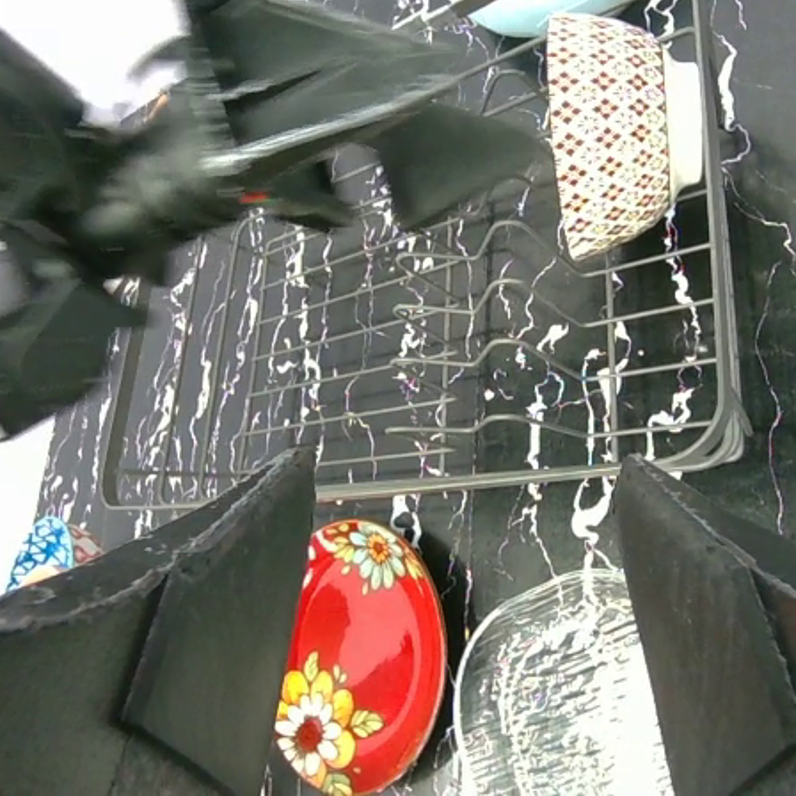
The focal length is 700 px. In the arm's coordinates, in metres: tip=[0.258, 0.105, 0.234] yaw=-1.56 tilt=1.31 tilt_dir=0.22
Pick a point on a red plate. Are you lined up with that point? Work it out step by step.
Red plate: at (361, 697)
Where the gripper would land if lowered straight down: (757, 558)
Offset right in the image ≈ -0.239 m
Offset up in the image ≈ -0.066 m
Image right, in the arm's axes = (cos(yaw), sin(yaw)) = (cos(-1.56), sin(-1.56)) = (0.011, -1.000)
Image up, in the arm's axes = (-sin(yaw), cos(yaw)) = (1.000, 0.011)
Move = offset right × image right + offset up × image up = -0.239 × (0.011, -1.000) + (-0.066) × (1.000, 0.011) = (-0.069, 0.238) m
New position = tip + move = (0.258, 0.105) + (-0.069, 0.238) = (0.189, 0.343) m
Distance to move = √((-0.069)² + 0.238²) = 0.248 m
Lined up (within 0.02 m)? 0.248 ≥ 0.02, so no
